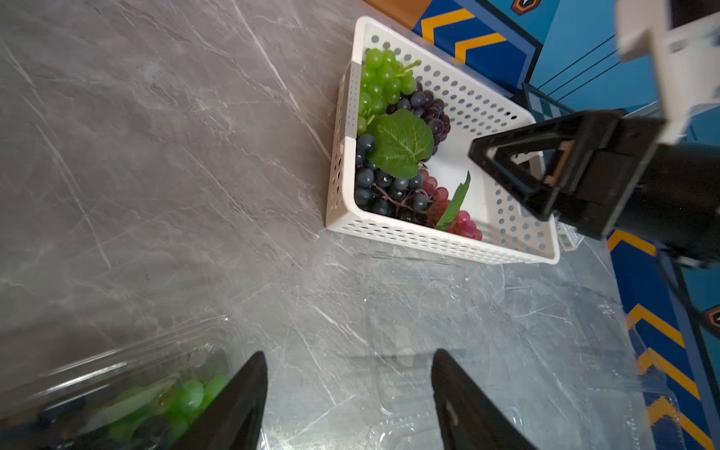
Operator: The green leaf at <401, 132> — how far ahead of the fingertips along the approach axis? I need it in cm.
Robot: 21.5 cm or so.
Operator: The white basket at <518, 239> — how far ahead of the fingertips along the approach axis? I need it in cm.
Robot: 23.8 cm or so.
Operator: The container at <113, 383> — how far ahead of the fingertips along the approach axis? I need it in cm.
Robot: 4.8 cm or so.
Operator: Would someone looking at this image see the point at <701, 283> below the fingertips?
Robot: No.
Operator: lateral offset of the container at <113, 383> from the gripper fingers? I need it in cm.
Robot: Looks like 16.8 cm left.
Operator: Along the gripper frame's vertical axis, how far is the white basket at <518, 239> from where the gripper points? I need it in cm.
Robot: Go 9.1 cm down.
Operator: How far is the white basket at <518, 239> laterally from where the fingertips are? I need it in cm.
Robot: 23.2 cm right, more or less.
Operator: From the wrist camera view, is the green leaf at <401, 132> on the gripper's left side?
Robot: no
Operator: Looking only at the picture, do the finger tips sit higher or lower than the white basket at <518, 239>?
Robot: The finger tips are lower in the picture.
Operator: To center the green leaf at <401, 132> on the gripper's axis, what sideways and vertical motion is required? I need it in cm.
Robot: The gripper should go 5.2 cm right and 4.7 cm up.
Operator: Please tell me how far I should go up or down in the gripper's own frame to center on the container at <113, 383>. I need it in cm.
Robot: For the arm to point straight at the container at <113, 383>, its up/down shift in the gripper frame is 8.7 cm down.
